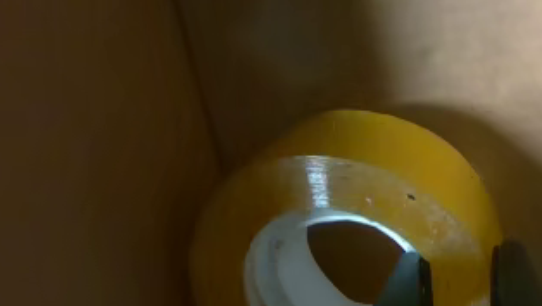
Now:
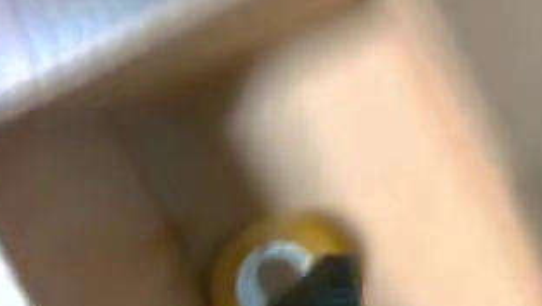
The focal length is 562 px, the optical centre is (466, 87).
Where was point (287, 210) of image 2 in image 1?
[426, 87]
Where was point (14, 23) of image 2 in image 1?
out of view
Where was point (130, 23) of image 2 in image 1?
out of view
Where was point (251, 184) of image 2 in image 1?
[367, 9]
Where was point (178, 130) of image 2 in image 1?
out of view
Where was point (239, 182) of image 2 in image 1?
out of view
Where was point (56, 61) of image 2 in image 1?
out of view
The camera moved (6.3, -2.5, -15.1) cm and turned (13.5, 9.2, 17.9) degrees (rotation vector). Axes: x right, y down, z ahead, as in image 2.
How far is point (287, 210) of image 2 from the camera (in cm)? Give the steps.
In image 1: (426, 87)
Lens distortion: small
Corrected for the turn = (426, 87) rotated by (-13.5, -9.2, -17.9) degrees = (355, 250)
Shift in x = 355 - 287 = 68 px
Pixels from centre = 355 - 466 = -111 px
Depth = (focal length × move right - pixels from centre × move ahead) / shift = (562 × 6.3 - (-111) × (-15.1)) / 68 = (3540.6 - 1676.1) / 68 = 1864.5 / 68 = 27.4 cm
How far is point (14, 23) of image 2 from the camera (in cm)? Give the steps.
In image 1: out of view, so can't triangulate
Depth ≈ 25.3 cm
